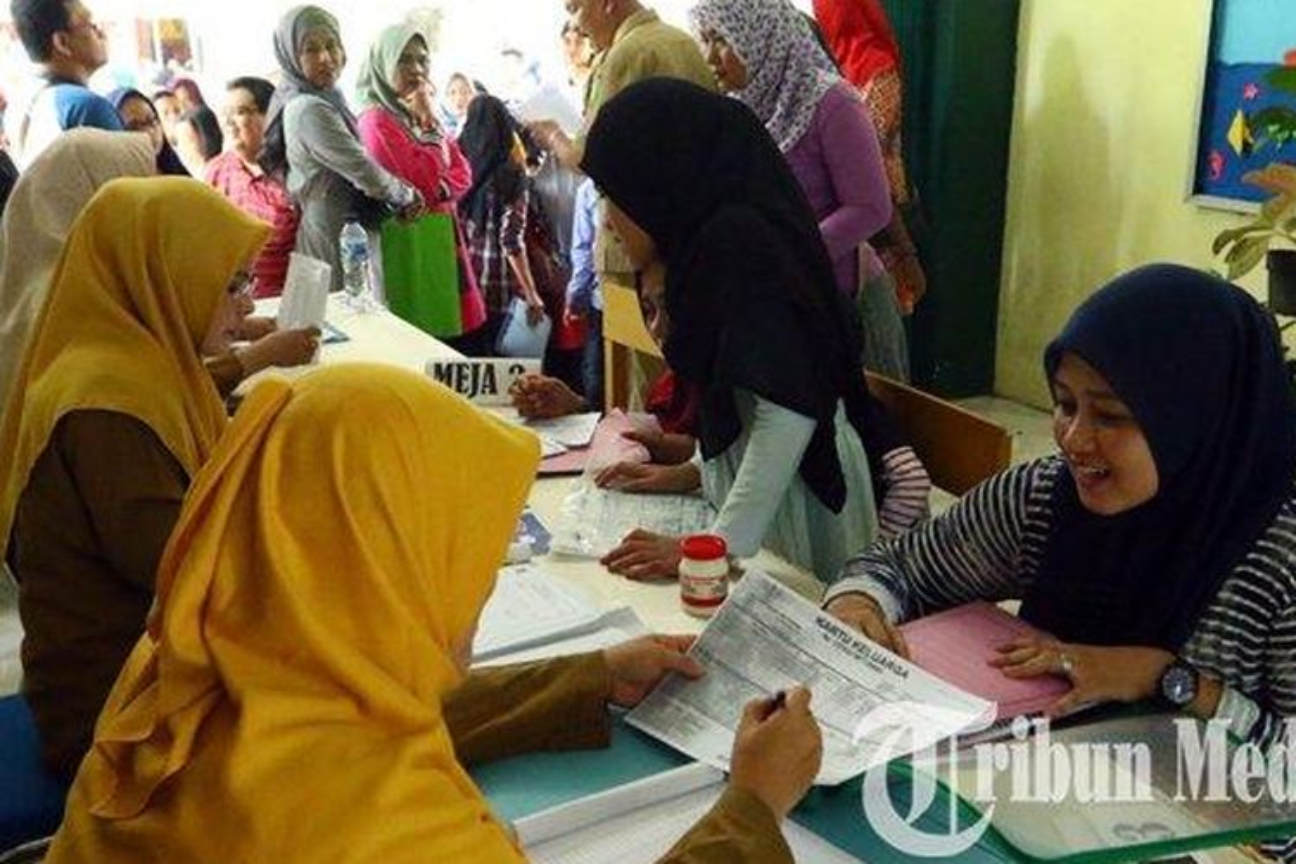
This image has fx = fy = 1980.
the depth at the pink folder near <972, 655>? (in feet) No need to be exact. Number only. 6
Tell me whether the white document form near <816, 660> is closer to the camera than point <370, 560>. no
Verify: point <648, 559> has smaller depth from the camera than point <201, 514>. no
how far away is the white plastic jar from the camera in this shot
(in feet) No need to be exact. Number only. 6
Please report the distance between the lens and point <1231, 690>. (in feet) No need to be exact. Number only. 6
